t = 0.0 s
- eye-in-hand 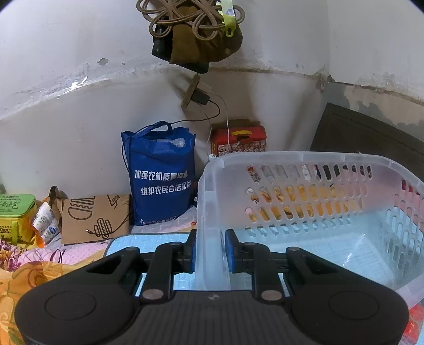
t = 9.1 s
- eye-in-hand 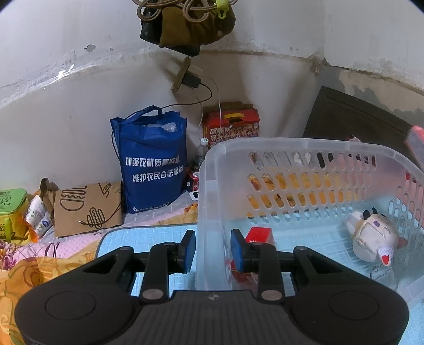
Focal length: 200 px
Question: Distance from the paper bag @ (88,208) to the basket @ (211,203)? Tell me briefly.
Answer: Around 71.7 cm.

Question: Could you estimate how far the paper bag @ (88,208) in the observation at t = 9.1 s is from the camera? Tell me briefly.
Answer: Roughly 65.5 cm.

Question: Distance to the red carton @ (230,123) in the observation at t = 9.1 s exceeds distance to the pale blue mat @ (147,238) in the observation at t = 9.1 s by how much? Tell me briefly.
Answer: by 58.5 cm

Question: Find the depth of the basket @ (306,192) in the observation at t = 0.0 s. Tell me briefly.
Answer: Roughly 22.6 cm from the viewpoint.

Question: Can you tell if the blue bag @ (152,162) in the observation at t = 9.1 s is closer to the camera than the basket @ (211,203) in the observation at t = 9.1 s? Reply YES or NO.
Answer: NO

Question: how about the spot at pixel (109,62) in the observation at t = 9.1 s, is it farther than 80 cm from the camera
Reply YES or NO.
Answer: NO

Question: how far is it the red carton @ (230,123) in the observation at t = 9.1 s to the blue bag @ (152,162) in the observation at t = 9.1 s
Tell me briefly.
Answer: Around 37.7 cm, point to point.

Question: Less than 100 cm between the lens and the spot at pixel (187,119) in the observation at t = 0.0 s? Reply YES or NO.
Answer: YES

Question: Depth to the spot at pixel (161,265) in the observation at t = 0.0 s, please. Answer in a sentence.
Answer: That's 7.9 cm.

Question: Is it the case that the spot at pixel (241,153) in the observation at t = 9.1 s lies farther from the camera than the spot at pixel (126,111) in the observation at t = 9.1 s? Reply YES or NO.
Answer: NO

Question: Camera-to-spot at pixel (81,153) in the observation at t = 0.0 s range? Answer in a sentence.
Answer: It's roughly 65.4 cm from the lens.

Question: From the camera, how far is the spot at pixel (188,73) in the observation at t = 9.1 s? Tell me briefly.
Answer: 66.6 cm from the camera.

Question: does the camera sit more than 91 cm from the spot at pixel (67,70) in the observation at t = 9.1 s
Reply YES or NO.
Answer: NO

